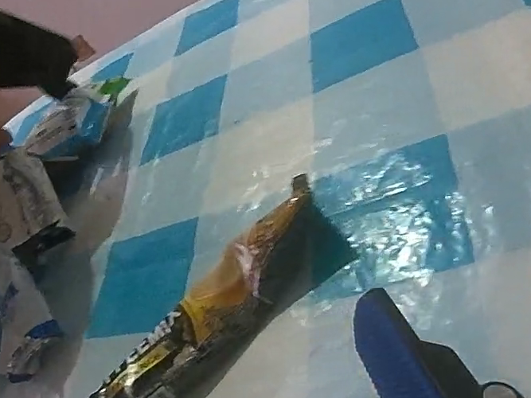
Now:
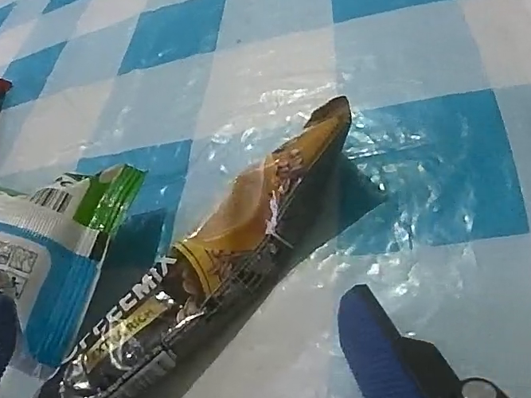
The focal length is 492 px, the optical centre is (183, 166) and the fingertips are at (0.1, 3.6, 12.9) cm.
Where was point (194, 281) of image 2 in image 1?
[190, 331]
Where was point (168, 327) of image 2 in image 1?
[167, 368]
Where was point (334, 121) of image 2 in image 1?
[297, 191]
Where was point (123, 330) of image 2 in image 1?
[136, 369]
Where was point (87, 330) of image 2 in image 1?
[111, 371]
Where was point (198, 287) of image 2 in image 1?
[193, 336]
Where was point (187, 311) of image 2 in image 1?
[183, 355]
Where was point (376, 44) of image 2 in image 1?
[350, 107]
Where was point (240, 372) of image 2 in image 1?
out of view
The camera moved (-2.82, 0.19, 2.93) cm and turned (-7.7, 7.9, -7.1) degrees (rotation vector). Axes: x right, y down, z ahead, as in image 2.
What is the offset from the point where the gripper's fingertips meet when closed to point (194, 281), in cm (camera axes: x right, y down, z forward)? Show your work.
Same point in image 1: (190, 331)
Lens distortion: small
Without the rotation = (190, 331) rotated by (7.7, -7.9, 7.1) degrees = (107, 257)
Disparity in x = 107 - 194 = -87 px
Pixels from centre = 107 - 183 = -76 px
Depth = (focal length * move right - pixels from centre * move ahead) / disparity = (492 * (-2.82) - (-76) * 2.93) / (-87) = (-1387.44 - (-222.68)) / (-87) = -1164.76 / (-87) = 13.4 cm
Right of the camera = (x - centre x) * depth / focal length = (194 - 183) * 13.4 / 492 = 0.3 cm
Down from the camera = (y - centre y) * depth / focal length = (281 - 166) * 13.4 / 492 = 3.1 cm
From the fingertips = (right, down, depth) - fingertips = (0.3, 3.1, 13.4) - (0.1, 3.6, 12.9) = (0.2, -0.5, 0.5) cm
Between the fingers? maybe
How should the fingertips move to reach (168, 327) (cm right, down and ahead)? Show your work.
Same point in image 1: (167, 368)
Lens distortion: significant, but it mostly cancels in the depth
Without the rotation = (167, 368) rotated by (7.7, -7.9, 7.1) degrees = (80, 290)
Disparity in x = 80 - 168 = -88 px
Pixels from centre = 80 - 183 = -103 px
Depth = (focal length * move right - pixels from centre * move ahead) / disparity = (492 * (-2.82) - (-103) * 2.93) / (-88) = (-1387.44 - (-301.79)) / (-88) = -1085.65 / (-88) = 12.3 cm
Right of the camera = (x - centre x) * depth / focal length = (168 - 183) * 12.3 / 492 = -0.4 cm
Down from the camera = (y - centre y) * depth / focal length = (327 - 166) * 12.3 / 492 = 4.0 cm
From the fingertips = (right, down, depth) - fingertips = (-0.4, 4.0, 12.3) - (0.1, 3.6, 12.9) = (-0.5, 0.4, -0.6) cm
Between the fingers? yes
